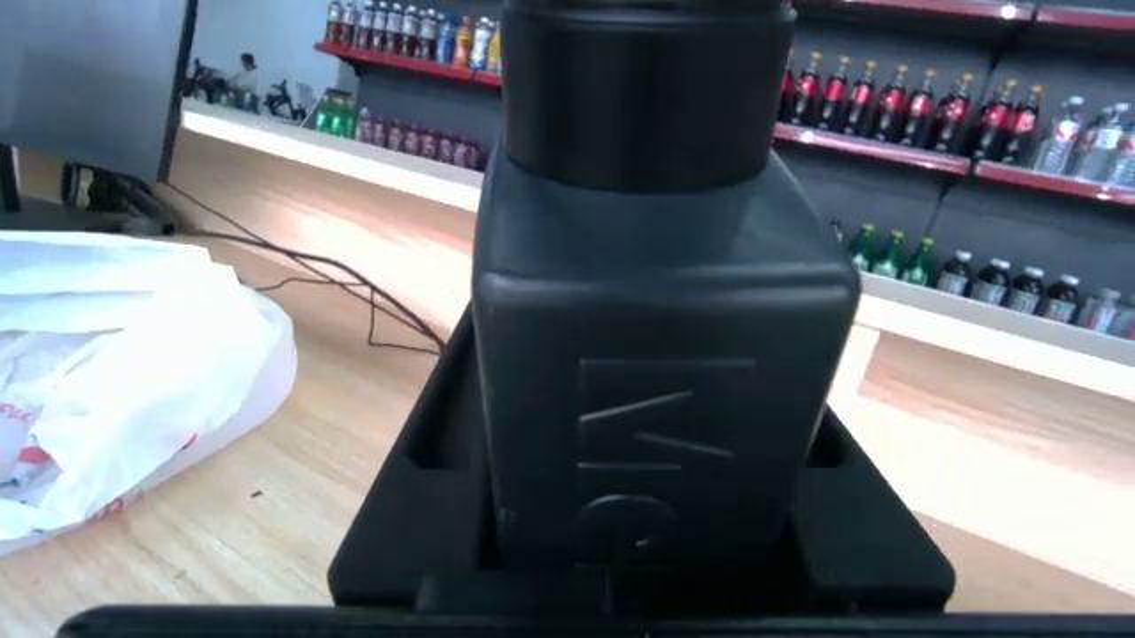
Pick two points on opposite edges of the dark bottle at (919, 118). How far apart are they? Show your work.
True span ≈ 19.4 cm
Endpoints: (914, 145), (929, 70)
Apparent span = √((929 - 914)² + (145 - 70)²) = 76 px
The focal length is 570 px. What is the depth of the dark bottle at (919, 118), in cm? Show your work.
Depth = focal length × true span / apparent span = 570 × 19.4 / 76 = 145.5 cm
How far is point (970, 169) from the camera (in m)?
1.432
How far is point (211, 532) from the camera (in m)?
0.293
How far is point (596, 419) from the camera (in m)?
0.065
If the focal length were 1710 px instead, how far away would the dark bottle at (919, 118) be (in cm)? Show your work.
Depth = focal length × true span / apparent span = 1710 × 19.4 / 76 = 436.5 cm
